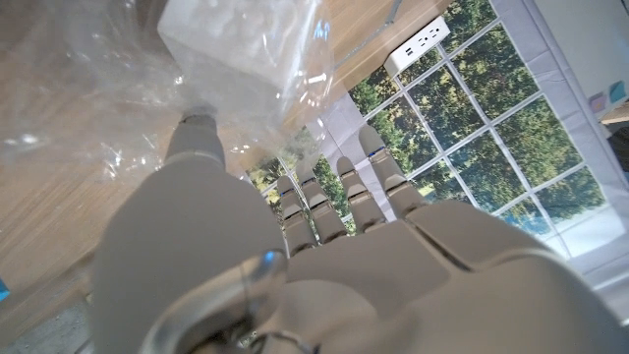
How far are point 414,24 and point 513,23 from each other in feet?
1.001

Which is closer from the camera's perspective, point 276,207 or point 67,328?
point 276,207

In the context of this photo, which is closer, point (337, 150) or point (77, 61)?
point (77, 61)

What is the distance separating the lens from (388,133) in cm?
62.4

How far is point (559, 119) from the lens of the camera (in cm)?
54.9

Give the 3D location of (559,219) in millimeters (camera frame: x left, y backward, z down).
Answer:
(-657, -575, 89)

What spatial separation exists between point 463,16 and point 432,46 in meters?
0.122

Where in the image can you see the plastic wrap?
[117, 108]

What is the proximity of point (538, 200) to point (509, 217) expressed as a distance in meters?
0.078

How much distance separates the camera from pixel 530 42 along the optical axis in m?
0.538

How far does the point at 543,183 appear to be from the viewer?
57.1 centimetres

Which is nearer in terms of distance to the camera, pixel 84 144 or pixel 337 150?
pixel 84 144

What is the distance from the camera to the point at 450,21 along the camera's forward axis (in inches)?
22.30

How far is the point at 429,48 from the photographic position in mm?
551

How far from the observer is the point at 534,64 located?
1.785 ft

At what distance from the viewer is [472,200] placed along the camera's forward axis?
60.2 cm

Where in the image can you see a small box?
(241,54)

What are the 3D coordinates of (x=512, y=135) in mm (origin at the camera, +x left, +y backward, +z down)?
(-531, -573, -114)

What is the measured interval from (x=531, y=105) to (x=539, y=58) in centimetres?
10.3
